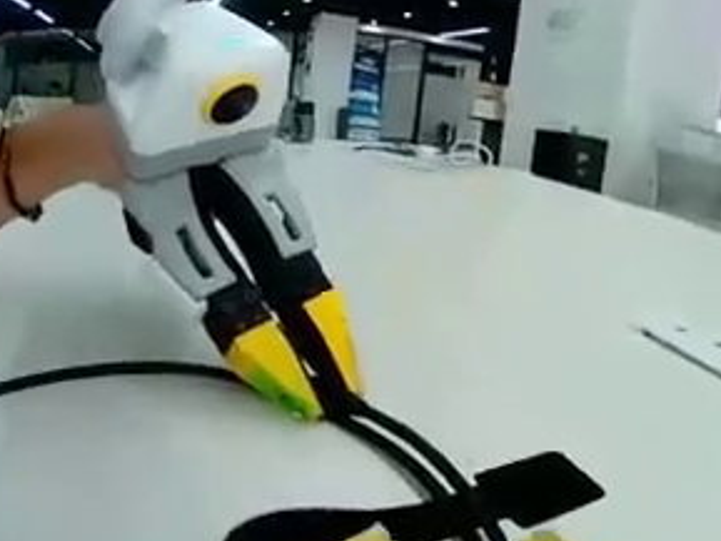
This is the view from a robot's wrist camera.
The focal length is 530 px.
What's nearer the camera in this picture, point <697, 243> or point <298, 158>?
Point <697, 243>.
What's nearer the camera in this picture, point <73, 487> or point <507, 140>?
Point <73, 487>.
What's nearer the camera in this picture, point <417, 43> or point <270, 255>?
Point <270, 255>.
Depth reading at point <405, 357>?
289 millimetres.
